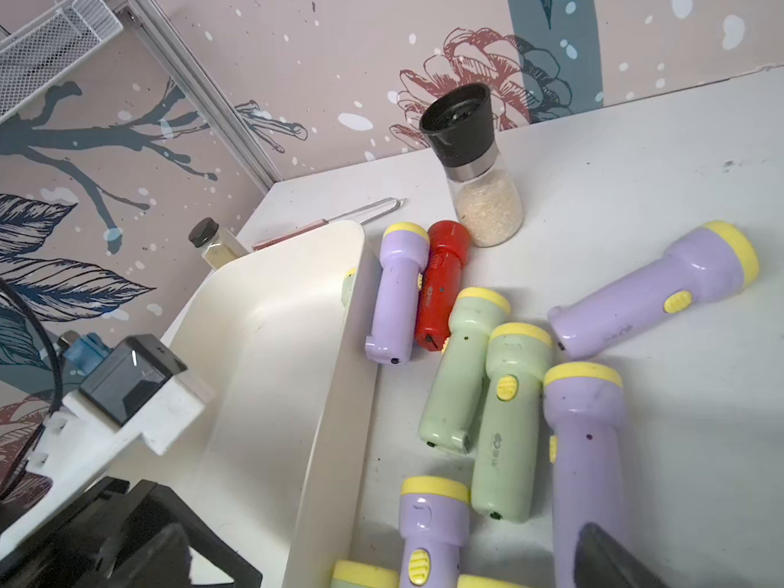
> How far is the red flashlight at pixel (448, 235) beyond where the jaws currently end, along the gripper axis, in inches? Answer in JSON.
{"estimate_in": 12}
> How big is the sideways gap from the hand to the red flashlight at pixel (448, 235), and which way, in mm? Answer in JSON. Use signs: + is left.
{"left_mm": -62}
